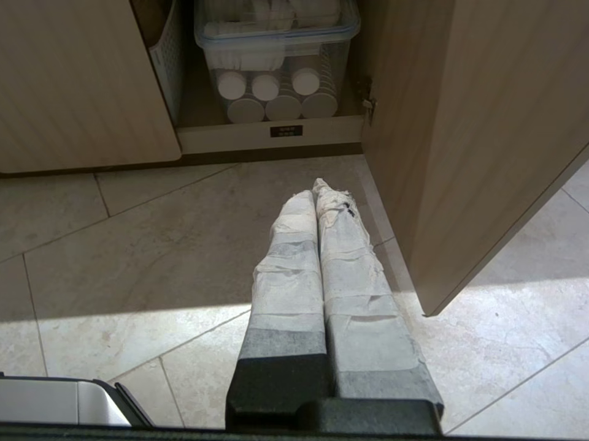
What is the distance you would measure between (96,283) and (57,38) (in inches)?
17.44

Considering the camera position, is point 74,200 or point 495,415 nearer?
point 495,415

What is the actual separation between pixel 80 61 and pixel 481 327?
0.84 m

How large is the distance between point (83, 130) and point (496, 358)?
887 millimetres

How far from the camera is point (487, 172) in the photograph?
0.45m

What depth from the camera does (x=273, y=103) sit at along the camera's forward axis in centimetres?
83.8

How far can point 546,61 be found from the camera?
33.9 cm

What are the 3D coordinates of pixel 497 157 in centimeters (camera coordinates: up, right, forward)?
(6.8, 21.8, 42.7)

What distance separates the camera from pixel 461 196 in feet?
1.68

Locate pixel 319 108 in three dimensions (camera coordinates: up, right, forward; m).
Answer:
(0.245, 0.053, 0.865)

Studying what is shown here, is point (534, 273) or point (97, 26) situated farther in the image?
point (534, 273)

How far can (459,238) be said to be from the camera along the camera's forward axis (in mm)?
532

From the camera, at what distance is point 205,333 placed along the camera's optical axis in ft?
2.35

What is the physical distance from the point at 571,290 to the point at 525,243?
0.12 m

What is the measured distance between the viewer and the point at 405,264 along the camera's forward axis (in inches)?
28.83

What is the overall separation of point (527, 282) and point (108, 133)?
2.893ft

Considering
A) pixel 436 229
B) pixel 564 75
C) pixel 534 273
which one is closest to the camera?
pixel 564 75

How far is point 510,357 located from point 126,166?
2.942 feet

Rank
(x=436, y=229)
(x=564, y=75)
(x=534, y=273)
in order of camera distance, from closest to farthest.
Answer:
(x=564, y=75), (x=436, y=229), (x=534, y=273)

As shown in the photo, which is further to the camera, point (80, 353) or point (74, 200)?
point (74, 200)

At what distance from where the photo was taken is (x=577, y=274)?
2.579ft

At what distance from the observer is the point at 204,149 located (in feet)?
2.89

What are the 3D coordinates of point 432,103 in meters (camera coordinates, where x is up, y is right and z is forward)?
(0.161, 0.189, 0.545)
